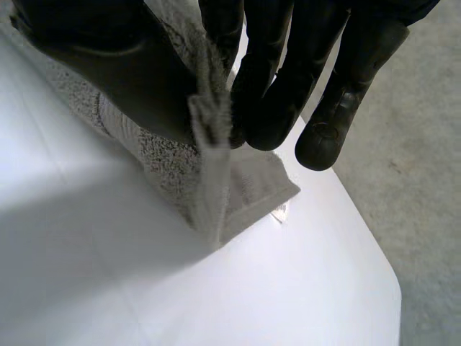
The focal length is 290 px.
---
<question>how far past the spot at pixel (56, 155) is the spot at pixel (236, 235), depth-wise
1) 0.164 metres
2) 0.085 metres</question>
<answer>2) 0.085 metres</answer>
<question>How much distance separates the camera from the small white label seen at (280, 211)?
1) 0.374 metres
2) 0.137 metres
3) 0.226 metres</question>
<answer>1) 0.374 metres</answer>
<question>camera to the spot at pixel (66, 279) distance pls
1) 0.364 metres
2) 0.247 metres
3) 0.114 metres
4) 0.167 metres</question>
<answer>4) 0.167 metres</answer>
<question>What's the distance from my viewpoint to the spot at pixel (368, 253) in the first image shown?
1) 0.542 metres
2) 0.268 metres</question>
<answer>1) 0.542 metres</answer>
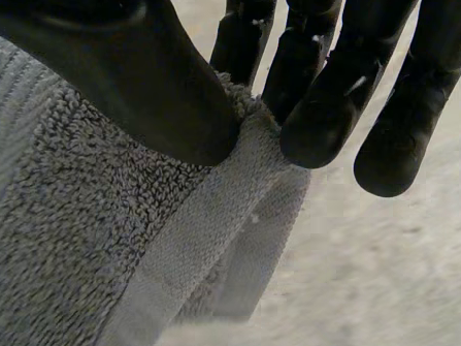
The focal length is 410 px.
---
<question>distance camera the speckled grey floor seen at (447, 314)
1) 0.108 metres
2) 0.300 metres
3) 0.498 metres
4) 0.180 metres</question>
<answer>3) 0.498 metres</answer>
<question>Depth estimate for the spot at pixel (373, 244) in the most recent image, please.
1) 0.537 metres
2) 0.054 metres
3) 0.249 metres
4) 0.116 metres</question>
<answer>1) 0.537 metres</answer>
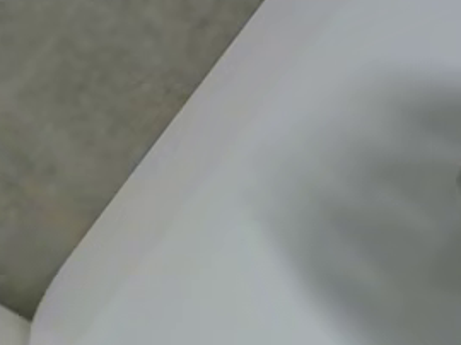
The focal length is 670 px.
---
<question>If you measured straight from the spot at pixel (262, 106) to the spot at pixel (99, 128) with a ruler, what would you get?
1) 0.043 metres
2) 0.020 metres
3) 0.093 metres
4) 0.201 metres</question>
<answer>4) 0.201 metres</answer>
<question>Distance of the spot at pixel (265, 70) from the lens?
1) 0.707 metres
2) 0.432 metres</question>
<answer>2) 0.432 metres</answer>
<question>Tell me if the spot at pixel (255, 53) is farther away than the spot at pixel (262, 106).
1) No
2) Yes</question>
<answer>2) Yes</answer>
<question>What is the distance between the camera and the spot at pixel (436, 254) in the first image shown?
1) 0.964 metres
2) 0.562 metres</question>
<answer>2) 0.562 metres</answer>
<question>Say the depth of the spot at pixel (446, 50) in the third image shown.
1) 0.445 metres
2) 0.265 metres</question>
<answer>2) 0.265 metres</answer>
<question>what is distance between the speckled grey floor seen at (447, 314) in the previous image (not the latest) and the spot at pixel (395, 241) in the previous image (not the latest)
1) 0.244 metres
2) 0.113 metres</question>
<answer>2) 0.113 metres</answer>
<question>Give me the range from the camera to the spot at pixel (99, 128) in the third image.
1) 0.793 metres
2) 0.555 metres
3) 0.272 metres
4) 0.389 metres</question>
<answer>2) 0.555 metres</answer>
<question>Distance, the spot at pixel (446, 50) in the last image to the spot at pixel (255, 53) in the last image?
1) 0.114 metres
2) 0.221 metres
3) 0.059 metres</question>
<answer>2) 0.221 metres</answer>
